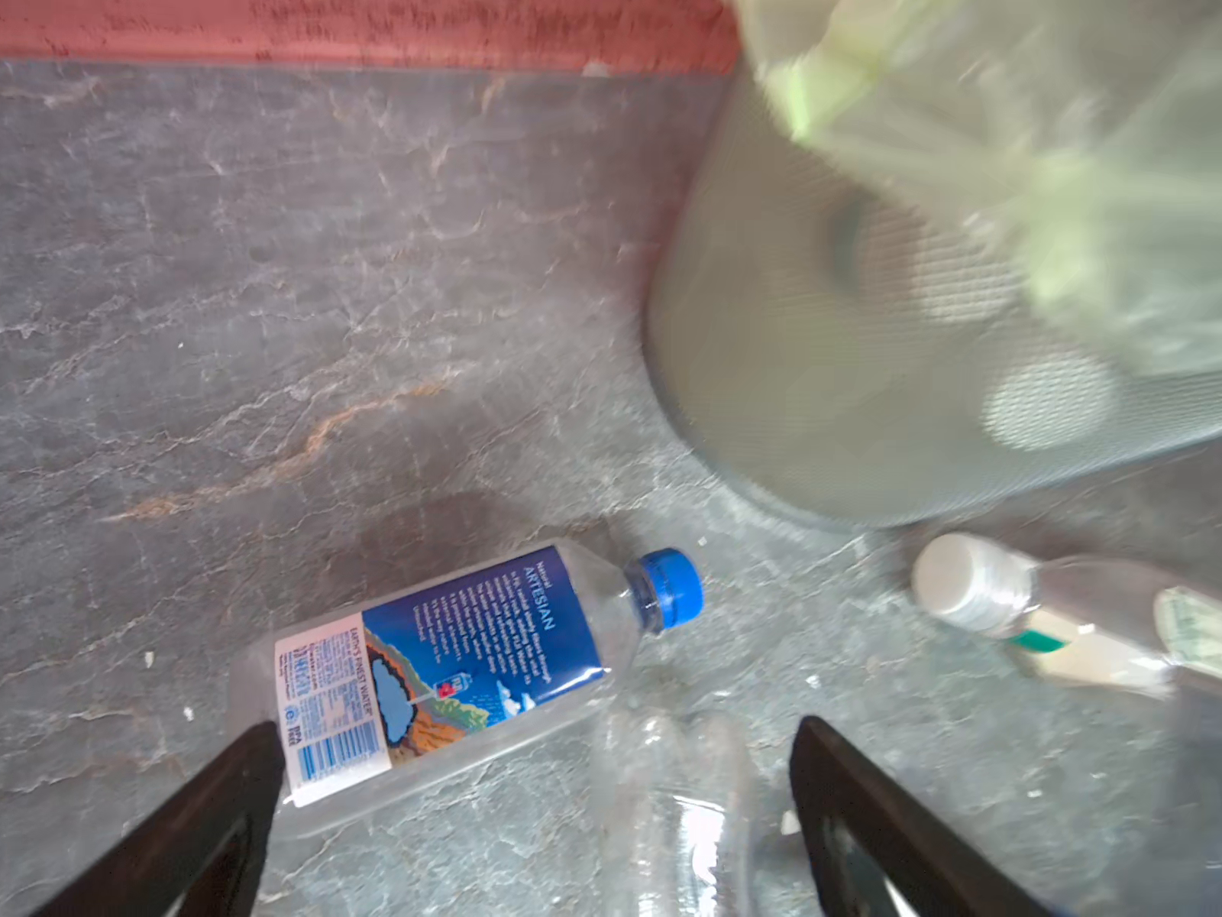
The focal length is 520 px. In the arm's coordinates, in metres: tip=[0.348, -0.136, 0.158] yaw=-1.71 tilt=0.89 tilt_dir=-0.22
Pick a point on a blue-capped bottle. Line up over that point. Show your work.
Blue-capped bottle: at (416, 682)
Going straight down, the gripper lands at: (505, 730)
Error right in the image ≈ -0.030 m
Error up in the image ≈ 0.014 m
Image right, in the arm's axes = (cos(yaw), sin(yaw)) = (cos(-1.71), sin(-1.71)) = (-0.139, -0.990)
Image up, in the arm's axes = (-sin(yaw), cos(yaw)) = (0.990, -0.139)
Move = error right · image right + error up · image up = -0.030 · (-0.139, -0.990) + 0.014 · (0.990, -0.139) = (0.018, 0.028) m
New position = tip + move = (0.348, -0.136) + (0.018, 0.028) = (0.366, -0.108) m
Length of the move = √(0.018² + 0.028²) = 0.033 m
Already lined up (within 0.02 m)? 0.033 ≥ 0.02, so no
